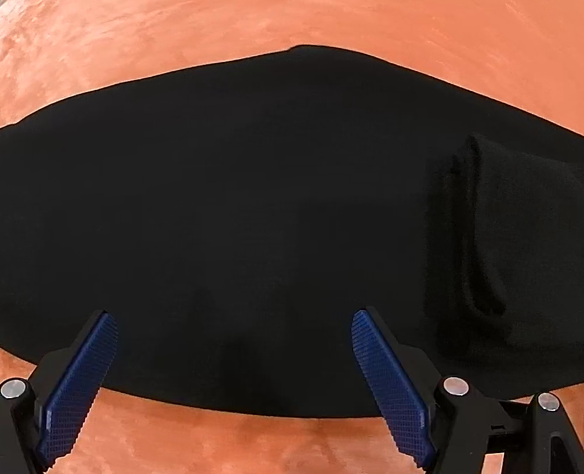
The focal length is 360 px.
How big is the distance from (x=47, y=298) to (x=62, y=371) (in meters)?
0.145

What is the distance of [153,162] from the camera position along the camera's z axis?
21.1 centimetres

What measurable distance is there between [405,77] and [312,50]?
7.0cm

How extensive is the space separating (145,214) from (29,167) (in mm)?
118

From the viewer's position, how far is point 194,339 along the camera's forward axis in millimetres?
178

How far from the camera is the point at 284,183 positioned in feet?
0.676

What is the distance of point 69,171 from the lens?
21.1 cm

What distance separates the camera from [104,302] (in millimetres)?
184

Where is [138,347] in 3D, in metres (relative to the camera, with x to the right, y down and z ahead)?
(-0.082, 0.062, 0.176)

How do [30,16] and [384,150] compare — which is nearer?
[384,150]

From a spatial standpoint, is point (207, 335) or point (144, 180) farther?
point (144, 180)

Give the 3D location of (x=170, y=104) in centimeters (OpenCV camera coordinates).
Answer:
(-8.4, -9.3, 22.7)

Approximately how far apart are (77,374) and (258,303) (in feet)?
0.368

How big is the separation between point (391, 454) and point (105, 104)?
0.988 feet

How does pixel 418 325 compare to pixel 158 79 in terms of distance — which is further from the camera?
pixel 158 79

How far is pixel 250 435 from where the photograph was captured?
0.170 metres

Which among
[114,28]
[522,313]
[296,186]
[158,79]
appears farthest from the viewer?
[114,28]

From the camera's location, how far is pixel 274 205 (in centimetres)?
20.1

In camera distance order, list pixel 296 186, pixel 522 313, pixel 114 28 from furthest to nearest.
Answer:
pixel 114 28
pixel 296 186
pixel 522 313

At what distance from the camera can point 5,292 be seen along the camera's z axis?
18.1 centimetres

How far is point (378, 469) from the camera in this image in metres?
0.162

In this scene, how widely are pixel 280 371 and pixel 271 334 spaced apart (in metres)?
0.020

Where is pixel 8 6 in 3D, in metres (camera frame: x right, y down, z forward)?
(-0.455, -0.385, 0.355)
